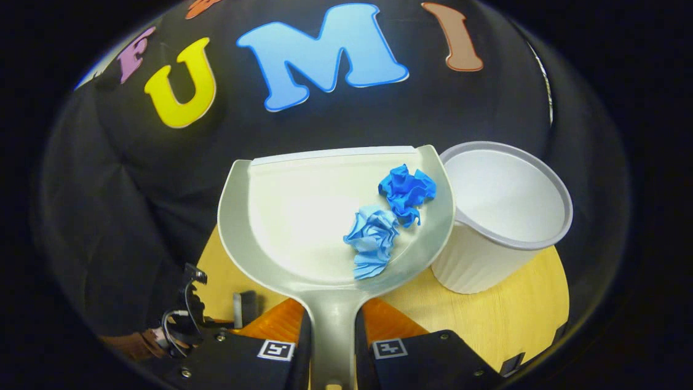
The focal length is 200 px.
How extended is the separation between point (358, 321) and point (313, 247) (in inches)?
3.31

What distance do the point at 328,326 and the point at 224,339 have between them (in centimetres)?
6.0

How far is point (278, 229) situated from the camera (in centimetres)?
16.5

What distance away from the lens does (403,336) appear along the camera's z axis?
0.236 ft

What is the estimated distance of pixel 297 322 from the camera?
3.38 inches

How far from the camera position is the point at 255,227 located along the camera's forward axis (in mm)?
164

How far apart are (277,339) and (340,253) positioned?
0.096 m

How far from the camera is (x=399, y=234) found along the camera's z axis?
0.152 meters

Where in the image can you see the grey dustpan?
(299, 219)

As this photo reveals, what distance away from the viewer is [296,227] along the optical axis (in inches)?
6.51

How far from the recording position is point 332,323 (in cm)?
9.1

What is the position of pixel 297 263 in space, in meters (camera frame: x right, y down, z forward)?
(-0.041, 0.066, 0.154)

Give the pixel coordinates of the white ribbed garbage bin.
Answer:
(502, 216)

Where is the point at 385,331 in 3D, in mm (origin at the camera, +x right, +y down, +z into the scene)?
(22, 80, 78)

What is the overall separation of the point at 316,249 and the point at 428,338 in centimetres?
11.8

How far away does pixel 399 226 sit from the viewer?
153 mm
